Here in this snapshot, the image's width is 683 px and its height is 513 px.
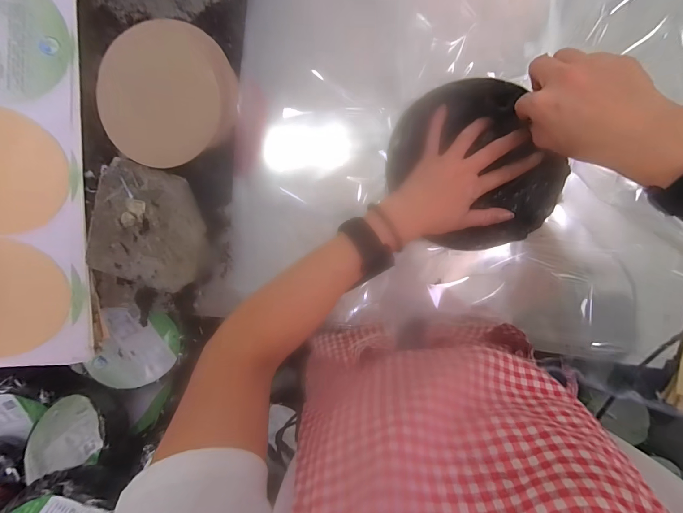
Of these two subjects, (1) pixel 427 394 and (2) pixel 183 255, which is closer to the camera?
(1) pixel 427 394

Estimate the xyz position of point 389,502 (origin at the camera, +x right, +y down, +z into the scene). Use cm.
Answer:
(2.6, 13.2, 18.0)

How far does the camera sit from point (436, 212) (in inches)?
13.40

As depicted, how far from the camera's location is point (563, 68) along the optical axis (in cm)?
27.6

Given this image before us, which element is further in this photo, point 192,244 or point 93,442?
point 93,442

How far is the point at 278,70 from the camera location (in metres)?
0.41

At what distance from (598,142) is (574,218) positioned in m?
0.30

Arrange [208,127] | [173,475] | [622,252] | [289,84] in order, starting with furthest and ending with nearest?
[622,252] → [289,84] → [208,127] → [173,475]

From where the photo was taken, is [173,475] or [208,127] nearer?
[173,475]

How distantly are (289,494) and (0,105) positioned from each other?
0.55 meters

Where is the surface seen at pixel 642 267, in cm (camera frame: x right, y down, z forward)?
(40.1, 1.4, 44.3)

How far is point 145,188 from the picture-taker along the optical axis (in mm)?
422

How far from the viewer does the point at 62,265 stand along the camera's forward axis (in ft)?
1.44

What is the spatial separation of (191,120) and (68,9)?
23.9 cm

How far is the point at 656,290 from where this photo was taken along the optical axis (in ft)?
1.42

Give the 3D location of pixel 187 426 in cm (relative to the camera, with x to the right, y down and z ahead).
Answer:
(-10.4, 11.4, 22.4)

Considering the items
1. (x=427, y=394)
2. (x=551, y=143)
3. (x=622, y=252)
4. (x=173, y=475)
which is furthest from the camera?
(x=622, y=252)

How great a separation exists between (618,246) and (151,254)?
637 mm

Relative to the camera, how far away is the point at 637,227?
0.45 meters

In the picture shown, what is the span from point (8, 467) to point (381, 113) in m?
0.79

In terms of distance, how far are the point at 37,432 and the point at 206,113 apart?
0.58 meters

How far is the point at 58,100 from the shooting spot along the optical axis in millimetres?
417

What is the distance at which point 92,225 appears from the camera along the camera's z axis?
17.14 inches
